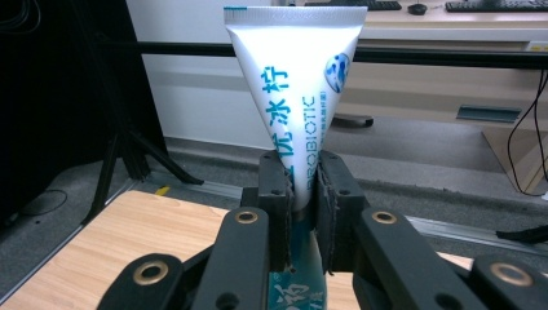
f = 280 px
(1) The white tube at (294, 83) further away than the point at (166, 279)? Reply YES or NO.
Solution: YES.
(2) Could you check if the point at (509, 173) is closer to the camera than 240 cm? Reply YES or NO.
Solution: YES.
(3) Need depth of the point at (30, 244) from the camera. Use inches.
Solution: 46.2
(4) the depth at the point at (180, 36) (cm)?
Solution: 121.5
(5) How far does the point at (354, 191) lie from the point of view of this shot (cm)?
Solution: 7.7
